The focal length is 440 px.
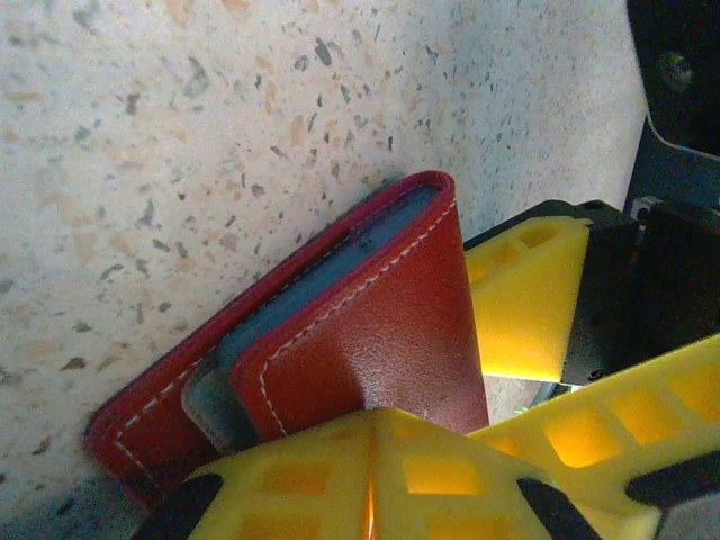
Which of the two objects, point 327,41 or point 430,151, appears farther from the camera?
point 430,151

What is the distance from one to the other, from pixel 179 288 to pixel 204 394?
0.016m

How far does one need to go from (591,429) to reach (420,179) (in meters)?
0.058

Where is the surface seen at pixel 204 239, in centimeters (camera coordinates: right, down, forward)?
(-2.2, -0.4, 6.1)

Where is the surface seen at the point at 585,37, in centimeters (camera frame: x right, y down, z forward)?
(9.8, -10.0, 18.7)

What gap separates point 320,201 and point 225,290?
0.024 metres

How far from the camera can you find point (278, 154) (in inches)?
2.68

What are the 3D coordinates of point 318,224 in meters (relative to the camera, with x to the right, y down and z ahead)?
(-0.007, -0.008, 0.080)

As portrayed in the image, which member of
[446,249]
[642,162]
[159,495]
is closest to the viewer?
[159,495]

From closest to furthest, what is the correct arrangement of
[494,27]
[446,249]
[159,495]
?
[159,495] → [446,249] → [494,27]

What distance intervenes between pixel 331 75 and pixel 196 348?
0.159 ft

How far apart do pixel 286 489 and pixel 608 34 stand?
0.839 feet

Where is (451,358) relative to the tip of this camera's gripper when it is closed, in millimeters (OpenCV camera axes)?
(20, -14, 8)

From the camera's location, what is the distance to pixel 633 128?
15.13 inches

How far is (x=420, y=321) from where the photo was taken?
8.7 centimetres

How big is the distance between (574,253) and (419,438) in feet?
0.252

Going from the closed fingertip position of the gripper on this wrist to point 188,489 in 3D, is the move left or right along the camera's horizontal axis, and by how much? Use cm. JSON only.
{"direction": "left", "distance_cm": 2.5}

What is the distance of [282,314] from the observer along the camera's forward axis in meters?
0.068

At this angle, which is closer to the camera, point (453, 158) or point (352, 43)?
point (352, 43)

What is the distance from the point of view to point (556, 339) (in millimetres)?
136

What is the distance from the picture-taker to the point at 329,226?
82 millimetres

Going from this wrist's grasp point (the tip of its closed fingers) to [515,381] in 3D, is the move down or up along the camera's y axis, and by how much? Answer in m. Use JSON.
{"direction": "down", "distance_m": 0.034}

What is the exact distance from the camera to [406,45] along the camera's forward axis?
0.286 ft

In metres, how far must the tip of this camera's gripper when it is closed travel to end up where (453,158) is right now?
0.072

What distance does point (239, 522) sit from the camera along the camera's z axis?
55mm

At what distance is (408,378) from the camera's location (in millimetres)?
91

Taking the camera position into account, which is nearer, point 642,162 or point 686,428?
point 686,428
